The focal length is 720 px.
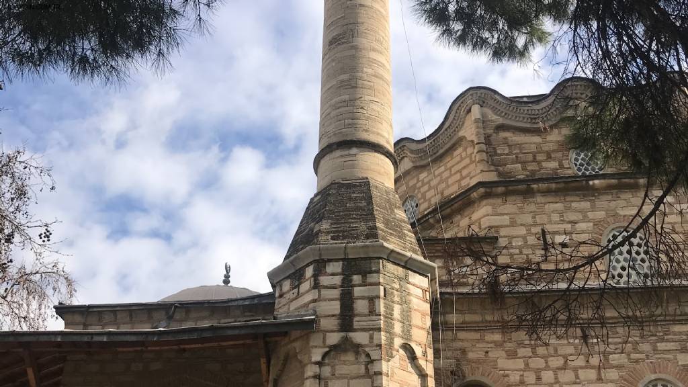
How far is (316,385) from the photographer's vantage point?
20.8 feet

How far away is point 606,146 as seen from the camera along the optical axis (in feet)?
19.5

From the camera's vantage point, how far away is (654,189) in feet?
32.9

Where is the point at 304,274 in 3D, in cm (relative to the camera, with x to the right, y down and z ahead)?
(-39, 80, 715)

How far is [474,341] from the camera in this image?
8.66 m

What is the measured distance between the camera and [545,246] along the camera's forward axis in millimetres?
9508

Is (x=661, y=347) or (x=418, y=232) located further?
(x=418, y=232)

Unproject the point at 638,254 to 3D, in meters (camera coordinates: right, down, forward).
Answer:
(3.54, 0.74, 8.67)

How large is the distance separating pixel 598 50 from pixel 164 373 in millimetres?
6005

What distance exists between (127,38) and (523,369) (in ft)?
18.8

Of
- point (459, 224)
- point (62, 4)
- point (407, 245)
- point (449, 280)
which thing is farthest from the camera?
point (459, 224)

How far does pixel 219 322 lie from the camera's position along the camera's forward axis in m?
9.30

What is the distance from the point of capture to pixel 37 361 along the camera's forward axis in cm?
760

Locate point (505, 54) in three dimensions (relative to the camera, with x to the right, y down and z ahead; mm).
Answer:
(1815, -1566, 8109)

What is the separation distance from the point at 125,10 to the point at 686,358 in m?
7.21

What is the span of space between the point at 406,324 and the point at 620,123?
105 inches

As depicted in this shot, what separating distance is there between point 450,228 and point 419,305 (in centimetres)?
381

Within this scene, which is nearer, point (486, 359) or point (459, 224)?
point (486, 359)

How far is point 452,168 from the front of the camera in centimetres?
1171

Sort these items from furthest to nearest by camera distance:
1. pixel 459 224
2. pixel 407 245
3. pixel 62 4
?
pixel 459 224 → pixel 407 245 → pixel 62 4

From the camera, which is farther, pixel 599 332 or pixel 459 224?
pixel 459 224

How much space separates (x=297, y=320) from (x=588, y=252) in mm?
4880

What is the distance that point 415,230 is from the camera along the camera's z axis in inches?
447
